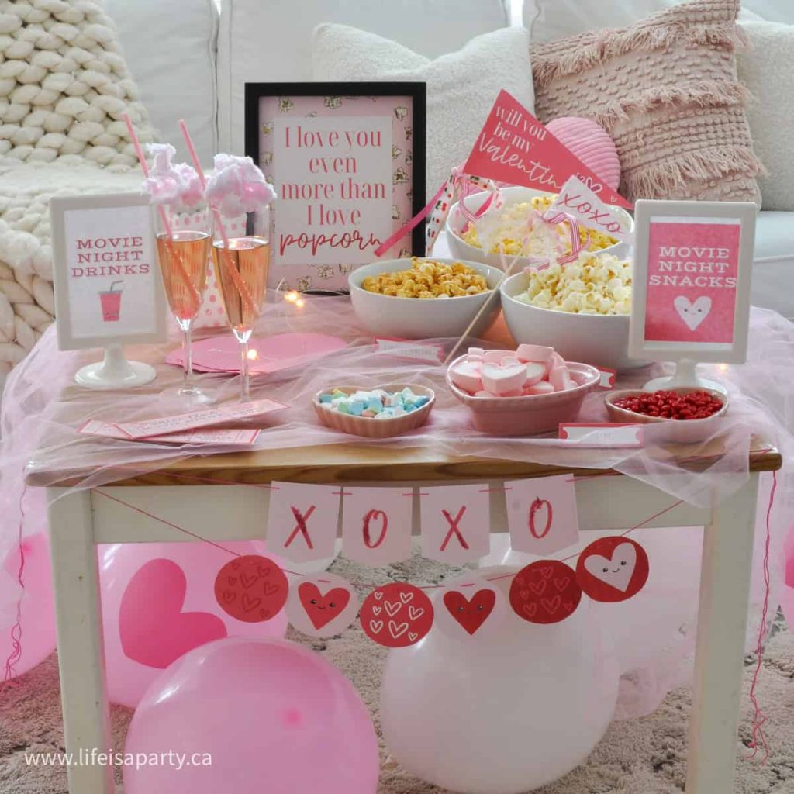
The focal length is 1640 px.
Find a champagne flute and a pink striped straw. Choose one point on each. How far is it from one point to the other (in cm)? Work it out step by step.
Champagne flute: at (184, 286), depth: about 169.6 cm
Pink striped straw: at (163, 218), depth: about 166.5 cm
Offset in the image plane: about 7.0 cm
Depth offset = 169.6 - 166.5 = 3.1 cm
Distance = sqrt(offset in the image plane^2 + depth offset^2) = sqrt(7.0^2 + 3.1^2) = 7.7 cm
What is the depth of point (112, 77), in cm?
287.4
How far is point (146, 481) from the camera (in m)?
1.581
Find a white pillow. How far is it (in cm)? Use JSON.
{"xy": [443, 78], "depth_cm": 294.8}
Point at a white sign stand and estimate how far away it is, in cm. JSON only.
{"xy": [107, 284], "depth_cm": 175.0}
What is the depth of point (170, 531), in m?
1.616
